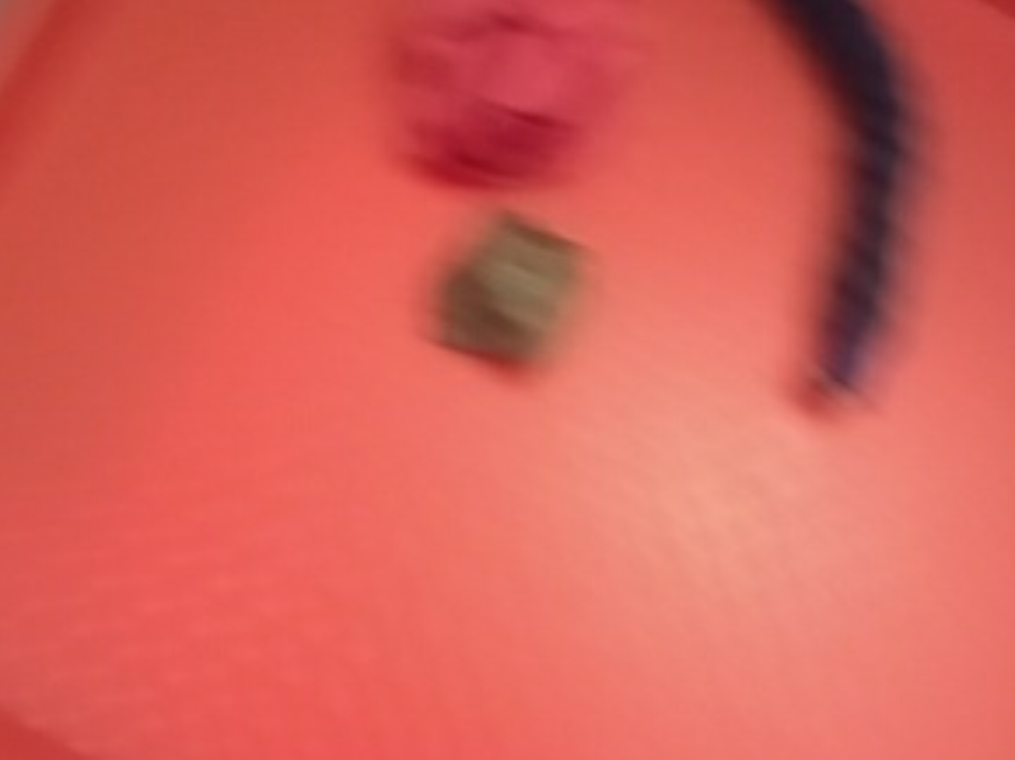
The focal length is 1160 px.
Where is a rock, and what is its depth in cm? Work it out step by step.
Position in the image: (509, 288)
Edges: (476, 357), (537, 226)
Size in pixels = √((537 − 476)² + (357 − 226)²) = 145 px
Real size ≈ 3.2 cm
Depth = focal length × real size / size in pixels = 1160 × 3.2 / 145 = 25.6 cm
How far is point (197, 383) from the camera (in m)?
0.254
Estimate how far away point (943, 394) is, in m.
0.274
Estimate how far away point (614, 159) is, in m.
0.268
